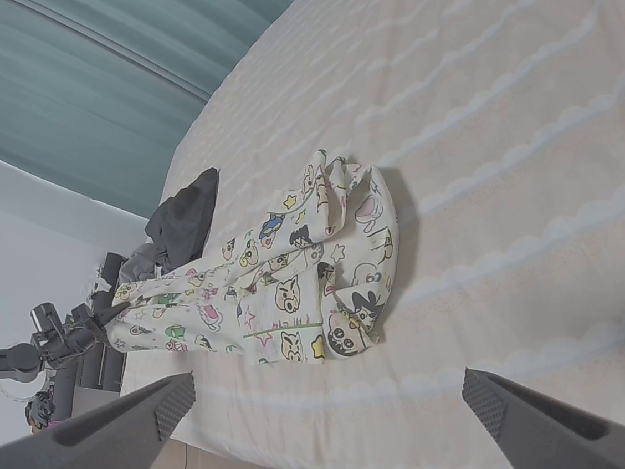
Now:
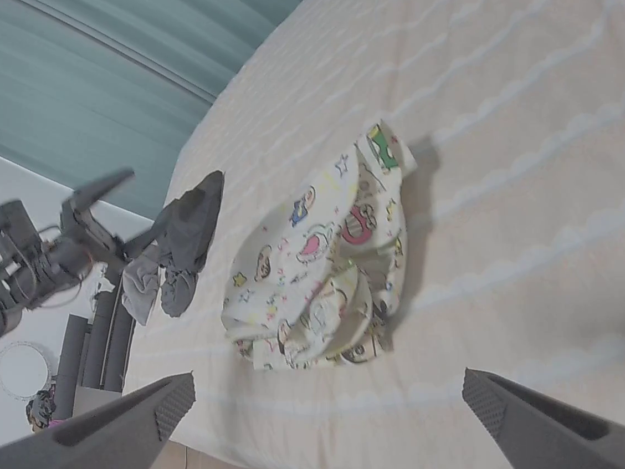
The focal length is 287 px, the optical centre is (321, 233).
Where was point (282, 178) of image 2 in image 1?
[277, 174]
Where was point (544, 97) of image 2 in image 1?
[535, 90]
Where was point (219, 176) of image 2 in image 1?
[214, 173]
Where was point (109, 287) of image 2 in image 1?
[106, 287]
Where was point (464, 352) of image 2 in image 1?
[456, 343]
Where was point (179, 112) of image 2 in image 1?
[175, 112]
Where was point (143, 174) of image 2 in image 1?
[138, 173]
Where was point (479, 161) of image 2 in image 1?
[470, 154]
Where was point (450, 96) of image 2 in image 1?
[442, 90]
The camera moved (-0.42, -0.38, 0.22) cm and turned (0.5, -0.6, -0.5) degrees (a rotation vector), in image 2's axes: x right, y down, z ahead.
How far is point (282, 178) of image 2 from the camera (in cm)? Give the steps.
In image 1: (277, 174)
Lens distortion: small
Corrected for the turn = (277, 174) rotated by (-0.5, 0.6, 0.5) degrees = (281, 176)
Parallax in y = 176 - 178 = -2 px, too small to triangulate
Depth by eye ~ 49.7 cm
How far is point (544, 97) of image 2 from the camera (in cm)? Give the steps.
In image 1: (535, 90)
Lens distortion: too large to triangulate
Depth by eye ~ 20.0 cm
